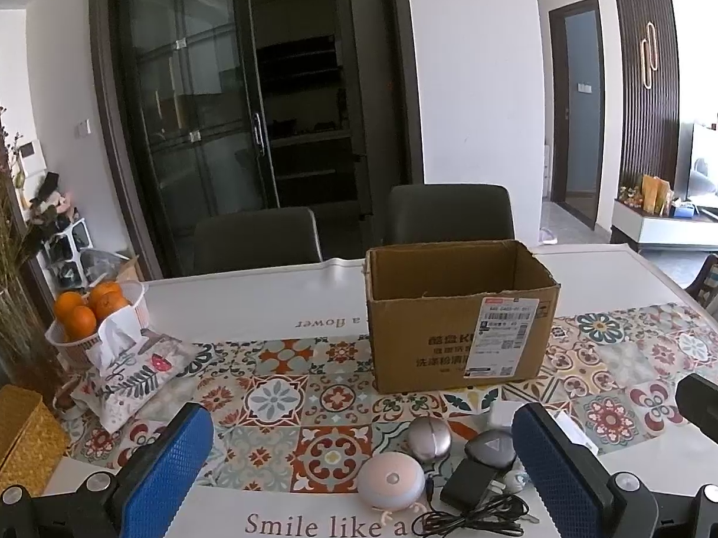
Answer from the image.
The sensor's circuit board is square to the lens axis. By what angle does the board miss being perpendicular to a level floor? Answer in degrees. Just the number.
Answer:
27
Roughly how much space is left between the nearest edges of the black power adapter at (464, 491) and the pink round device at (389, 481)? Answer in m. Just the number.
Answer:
0.02
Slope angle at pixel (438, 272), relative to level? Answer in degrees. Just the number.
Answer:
90
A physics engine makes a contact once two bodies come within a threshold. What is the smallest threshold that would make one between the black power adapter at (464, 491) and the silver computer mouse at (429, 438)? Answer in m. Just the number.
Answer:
0.03
